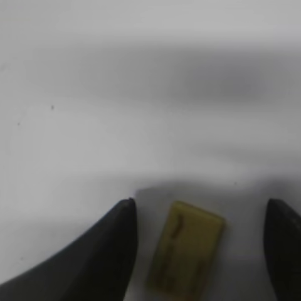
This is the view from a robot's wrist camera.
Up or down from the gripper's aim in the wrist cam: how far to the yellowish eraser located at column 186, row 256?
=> 1.1 centimeters down
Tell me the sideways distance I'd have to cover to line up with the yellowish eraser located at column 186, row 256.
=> 0.5 centimeters to the left
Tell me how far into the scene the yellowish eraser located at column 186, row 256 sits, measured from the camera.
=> around 11.8 centimeters
